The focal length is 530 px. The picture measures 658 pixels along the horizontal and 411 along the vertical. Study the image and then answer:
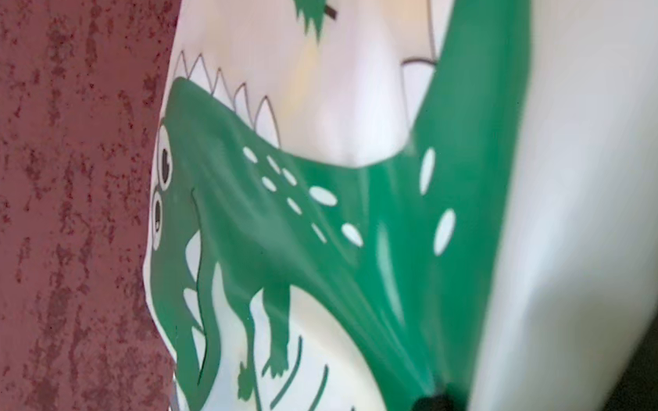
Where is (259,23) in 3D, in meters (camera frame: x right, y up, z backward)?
(-0.020, 0.052, -0.165)

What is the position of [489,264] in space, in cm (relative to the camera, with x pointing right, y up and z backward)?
(2.5, -0.9, -8.1)

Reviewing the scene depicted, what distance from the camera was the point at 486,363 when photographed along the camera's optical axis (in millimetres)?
79

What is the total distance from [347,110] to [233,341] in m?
0.087

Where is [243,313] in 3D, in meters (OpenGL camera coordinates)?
(-0.022, -0.028, -0.171)

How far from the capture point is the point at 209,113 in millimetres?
197

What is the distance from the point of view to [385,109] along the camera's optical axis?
0.351 ft

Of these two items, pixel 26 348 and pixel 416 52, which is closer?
pixel 416 52

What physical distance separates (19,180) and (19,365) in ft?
0.392

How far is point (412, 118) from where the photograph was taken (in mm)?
99

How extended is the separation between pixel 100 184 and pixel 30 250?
2.07 inches

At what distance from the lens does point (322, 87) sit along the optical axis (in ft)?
0.426

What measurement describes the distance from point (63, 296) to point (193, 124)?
0.828ft

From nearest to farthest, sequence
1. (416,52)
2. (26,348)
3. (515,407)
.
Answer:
1. (515,407)
2. (416,52)
3. (26,348)

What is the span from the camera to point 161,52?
0.378 m

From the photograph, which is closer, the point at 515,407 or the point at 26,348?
the point at 515,407

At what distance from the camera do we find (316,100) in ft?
0.433

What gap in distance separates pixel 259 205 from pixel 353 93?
0.055 metres

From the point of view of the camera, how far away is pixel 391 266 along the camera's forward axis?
11.0cm

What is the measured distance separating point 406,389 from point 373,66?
0.201 feet

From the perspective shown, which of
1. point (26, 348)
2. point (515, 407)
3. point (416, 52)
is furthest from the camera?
point (26, 348)

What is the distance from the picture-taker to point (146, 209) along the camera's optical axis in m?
0.414
